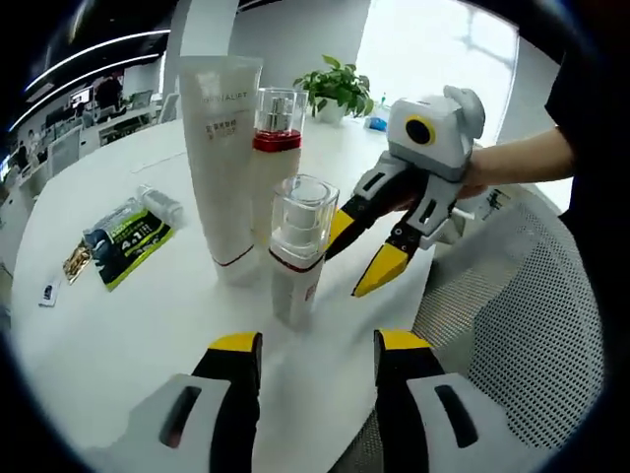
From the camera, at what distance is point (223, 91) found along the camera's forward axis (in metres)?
0.088

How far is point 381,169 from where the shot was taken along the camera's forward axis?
0.632 ft

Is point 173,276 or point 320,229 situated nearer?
point 320,229

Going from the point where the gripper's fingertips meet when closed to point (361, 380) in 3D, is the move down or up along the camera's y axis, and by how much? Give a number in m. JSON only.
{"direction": "down", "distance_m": 0.067}

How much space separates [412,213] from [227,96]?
16.1cm

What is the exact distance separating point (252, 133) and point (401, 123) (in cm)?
11.9

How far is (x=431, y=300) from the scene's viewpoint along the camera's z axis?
228 millimetres

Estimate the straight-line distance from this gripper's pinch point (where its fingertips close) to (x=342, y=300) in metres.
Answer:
0.078

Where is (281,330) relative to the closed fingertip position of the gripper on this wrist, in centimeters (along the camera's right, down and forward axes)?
(-2.9, 2.9, 3.8)

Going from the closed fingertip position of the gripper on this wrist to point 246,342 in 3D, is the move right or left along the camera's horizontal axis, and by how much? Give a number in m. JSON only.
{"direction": "left", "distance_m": 0.033}

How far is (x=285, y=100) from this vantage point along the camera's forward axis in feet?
0.413

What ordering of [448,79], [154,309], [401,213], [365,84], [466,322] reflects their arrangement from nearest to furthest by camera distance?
[154,309]
[466,322]
[401,213]
[365,84]
[448,79]

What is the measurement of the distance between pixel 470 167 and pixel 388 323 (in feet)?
0.597

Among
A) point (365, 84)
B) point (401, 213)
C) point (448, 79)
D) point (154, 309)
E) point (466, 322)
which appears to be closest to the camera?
point (154, 309)

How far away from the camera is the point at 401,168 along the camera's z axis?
7.24 inches

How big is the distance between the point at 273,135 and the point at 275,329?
15.4cm

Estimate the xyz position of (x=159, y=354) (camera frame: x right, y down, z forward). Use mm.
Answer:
(-133, 98, 115)

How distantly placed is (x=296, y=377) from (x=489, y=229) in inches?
10.55

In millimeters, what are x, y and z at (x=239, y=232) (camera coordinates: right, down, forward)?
(-62, -4, 155)

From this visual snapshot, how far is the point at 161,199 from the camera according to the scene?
0.219 m

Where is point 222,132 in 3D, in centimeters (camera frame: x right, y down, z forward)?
(-5.6, -6.1, 10.2)

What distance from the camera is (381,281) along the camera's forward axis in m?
0.149

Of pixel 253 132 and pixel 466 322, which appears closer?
pixel 253 132

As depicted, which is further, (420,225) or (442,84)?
(442,84)

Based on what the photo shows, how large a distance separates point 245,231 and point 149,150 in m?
0.570

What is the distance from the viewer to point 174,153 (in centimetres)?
40.9

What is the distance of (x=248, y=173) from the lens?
0.137 metres
